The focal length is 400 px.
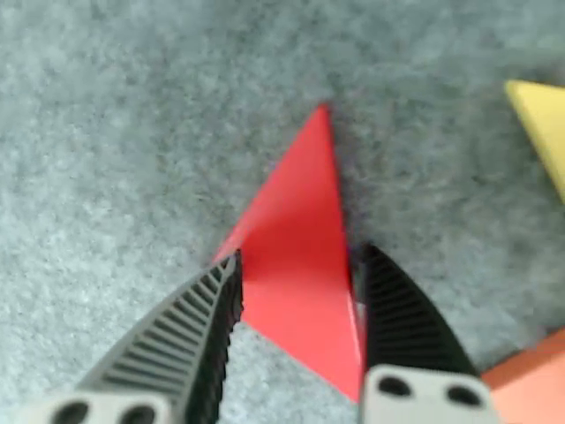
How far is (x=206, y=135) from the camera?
10.5 cm

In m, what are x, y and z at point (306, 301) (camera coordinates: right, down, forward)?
(0.007, 0.024, 0.115)

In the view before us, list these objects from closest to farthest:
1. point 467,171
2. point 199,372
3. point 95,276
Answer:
1. point 199,372
2. point 467,171
3. point 95,276

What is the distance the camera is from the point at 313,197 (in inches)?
4.16

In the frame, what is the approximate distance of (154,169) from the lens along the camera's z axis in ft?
0.36

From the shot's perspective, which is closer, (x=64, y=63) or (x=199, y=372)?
(x=199, y=372)

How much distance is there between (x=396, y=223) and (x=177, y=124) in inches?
2.54

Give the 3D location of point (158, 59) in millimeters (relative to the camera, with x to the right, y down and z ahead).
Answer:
(-31, -40, 100)

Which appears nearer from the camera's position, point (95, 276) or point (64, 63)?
point (64, 63)

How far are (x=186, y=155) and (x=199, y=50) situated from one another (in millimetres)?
27

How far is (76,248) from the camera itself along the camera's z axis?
0.395 ft

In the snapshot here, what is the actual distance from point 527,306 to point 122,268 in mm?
118

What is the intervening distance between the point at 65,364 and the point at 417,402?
0.12 metres

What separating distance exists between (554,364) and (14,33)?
0.543 feet

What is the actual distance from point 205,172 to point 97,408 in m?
0.06

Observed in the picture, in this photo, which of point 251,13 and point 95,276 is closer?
point 251,13

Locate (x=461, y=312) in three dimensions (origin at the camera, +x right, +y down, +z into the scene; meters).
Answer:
(0.052, 0.027, 0.115)

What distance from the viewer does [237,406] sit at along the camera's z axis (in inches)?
5.34

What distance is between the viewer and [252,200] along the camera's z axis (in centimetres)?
11.0

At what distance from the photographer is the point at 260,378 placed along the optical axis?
131 millimetres

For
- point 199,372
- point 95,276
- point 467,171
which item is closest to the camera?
point 199,372

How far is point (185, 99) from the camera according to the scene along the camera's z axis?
4.03 inches

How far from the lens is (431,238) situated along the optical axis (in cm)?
10.8
